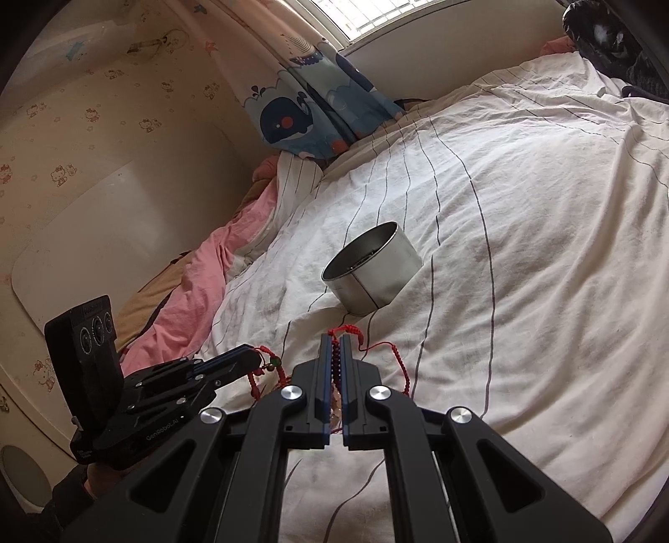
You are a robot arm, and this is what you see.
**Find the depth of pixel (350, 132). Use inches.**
36.0 in

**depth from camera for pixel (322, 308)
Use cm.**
27.8 cm

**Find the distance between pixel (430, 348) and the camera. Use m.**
0.176 m

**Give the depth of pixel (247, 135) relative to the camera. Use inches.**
46.3 in

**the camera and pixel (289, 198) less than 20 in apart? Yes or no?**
no

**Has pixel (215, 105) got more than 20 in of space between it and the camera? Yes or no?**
yes

